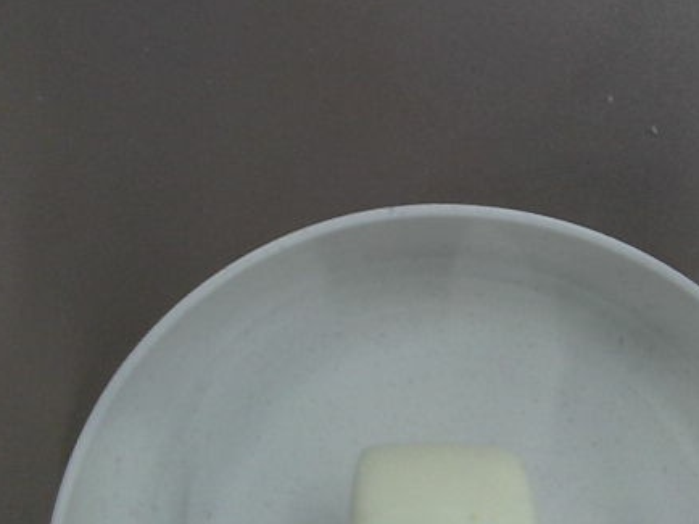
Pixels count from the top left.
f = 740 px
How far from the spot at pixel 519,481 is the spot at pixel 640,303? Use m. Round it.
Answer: 0.07
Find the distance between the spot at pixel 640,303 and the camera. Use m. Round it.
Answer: 0.18
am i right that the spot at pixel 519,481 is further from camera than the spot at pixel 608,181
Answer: No
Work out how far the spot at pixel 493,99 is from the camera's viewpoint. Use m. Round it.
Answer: 0.21
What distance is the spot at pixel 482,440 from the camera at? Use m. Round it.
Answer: 0.20
